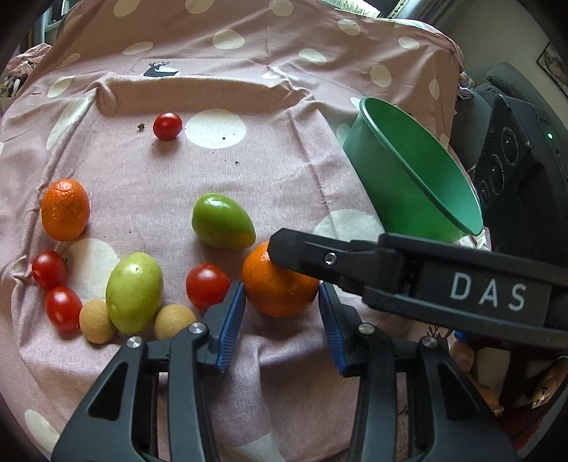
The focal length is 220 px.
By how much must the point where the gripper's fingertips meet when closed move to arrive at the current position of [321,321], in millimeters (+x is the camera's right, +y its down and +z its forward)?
(24, 23, 1)

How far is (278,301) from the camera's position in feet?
0.35

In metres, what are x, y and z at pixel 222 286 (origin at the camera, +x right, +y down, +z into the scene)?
(-0.034, 0.030, 0.114)

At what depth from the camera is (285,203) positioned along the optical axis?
180mm

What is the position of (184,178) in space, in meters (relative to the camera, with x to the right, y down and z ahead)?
(-0.084, -0.045, 0.164)

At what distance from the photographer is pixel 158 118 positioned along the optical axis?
157 millimetres

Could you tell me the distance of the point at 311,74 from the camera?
36.2cm

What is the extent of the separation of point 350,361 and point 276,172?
0.559ft

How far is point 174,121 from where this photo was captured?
16.4cm

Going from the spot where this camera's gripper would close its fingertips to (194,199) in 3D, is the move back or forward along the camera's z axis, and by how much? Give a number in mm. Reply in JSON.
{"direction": "forward", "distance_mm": 27}

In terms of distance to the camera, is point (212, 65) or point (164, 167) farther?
point (212, 65)

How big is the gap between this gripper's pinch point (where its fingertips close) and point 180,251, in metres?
0.07

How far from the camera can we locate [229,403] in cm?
7.2

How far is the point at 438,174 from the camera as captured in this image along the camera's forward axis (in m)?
0.26

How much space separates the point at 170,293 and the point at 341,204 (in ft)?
0.48

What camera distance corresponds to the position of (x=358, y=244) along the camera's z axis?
0.235ft

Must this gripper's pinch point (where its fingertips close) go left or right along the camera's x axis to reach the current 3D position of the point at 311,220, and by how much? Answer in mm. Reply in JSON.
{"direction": "right", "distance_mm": 22}

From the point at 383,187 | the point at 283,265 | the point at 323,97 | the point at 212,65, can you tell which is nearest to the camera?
the point at 283,265

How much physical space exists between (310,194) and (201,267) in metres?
0.11

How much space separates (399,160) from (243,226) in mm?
123

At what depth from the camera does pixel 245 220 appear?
5.24 inches

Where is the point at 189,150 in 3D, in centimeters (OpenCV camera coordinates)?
(-8.8, -7.6, 17.9)

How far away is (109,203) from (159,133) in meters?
0.08

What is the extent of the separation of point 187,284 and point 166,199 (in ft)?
0.25

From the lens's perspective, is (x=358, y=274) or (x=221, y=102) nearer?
(x=358, y=274)

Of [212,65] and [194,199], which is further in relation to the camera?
[212,65]

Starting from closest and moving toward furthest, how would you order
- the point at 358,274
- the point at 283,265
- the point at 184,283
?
the point at 358,274
the point at 283,265
the point at 184,283
